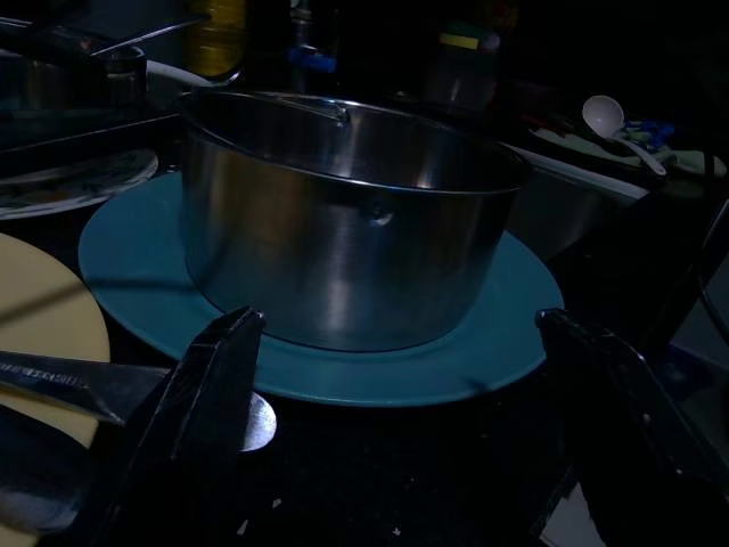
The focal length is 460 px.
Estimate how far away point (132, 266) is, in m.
0.186
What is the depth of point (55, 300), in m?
0.155
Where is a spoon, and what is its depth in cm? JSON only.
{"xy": [604, 114], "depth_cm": 77.7}
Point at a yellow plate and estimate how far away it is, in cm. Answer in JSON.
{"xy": [51, 316], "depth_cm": 14.9}
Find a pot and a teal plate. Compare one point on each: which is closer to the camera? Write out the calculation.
Pot: at (343, 217), depth ≈ 15.1 cm
Teal plate: at (130, 247), depth ≈ 19.7 cm
Compare the depths: 15.1 < 19.7
Answer: pot
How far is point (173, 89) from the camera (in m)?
0.444
